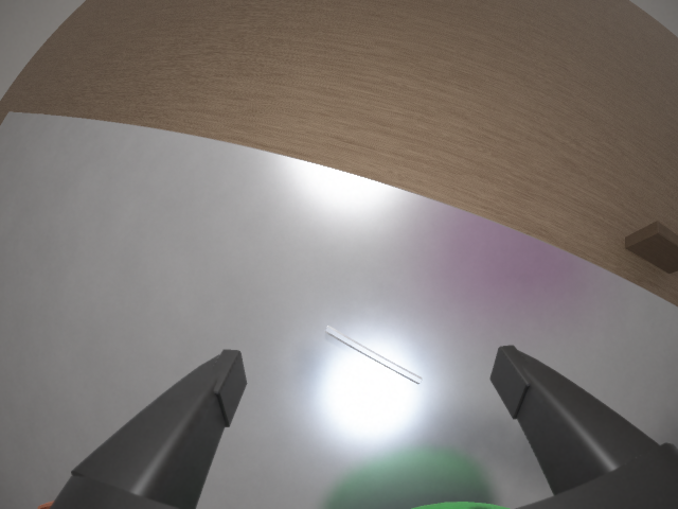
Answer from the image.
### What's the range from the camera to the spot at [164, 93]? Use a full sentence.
The distance between the lens and the spot at [164, 93] is 123.5 cm.

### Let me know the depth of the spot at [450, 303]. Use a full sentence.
From where the picture was taken, the spot at [450, 303] is about 20.9 cm away.

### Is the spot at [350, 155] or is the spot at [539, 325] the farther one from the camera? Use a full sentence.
Ranking the spot at [350, 155] and the spot at [539, 325] by depth, the farther comes out as the spot at [350, 155].

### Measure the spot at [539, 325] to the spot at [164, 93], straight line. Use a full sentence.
Between the spot at [539, 325] and the spot at [164, 93], the distance is 168.1 cm.

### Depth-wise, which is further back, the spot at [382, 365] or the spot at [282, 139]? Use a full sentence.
Of the spot at [382, 365] and the spot at [282, 139], the one sitting further away is the spot at [282, 139].

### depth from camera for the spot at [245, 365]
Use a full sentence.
The estimated depth of the spot at [245, 365] from the camera is 20.5 cm.

